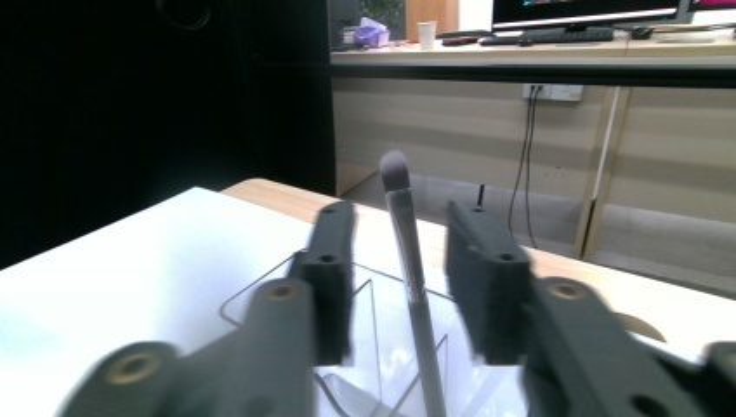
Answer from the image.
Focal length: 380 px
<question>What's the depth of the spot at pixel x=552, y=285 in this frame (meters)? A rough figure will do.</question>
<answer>0.07 meters.</answer>
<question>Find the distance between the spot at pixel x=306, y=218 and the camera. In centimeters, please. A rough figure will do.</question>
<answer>49 centimeters.</answer>
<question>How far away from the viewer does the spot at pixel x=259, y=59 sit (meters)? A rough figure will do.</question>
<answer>1.40 meters.</answer>
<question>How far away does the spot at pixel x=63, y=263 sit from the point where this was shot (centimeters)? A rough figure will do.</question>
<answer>40 centimeters.</answer>
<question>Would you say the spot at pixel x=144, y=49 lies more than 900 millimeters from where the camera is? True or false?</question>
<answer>True.</answer>
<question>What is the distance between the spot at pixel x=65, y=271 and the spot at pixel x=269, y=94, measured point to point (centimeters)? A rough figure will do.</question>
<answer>114 centimeters.</answer>
